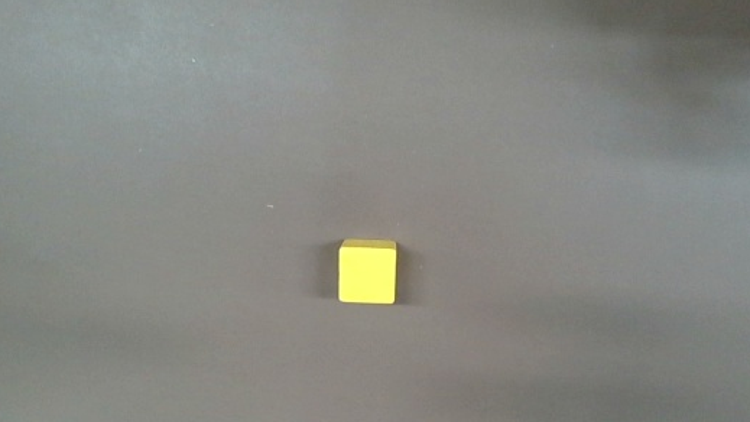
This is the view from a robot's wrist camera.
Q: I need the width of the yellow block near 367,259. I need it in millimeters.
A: 48 mm
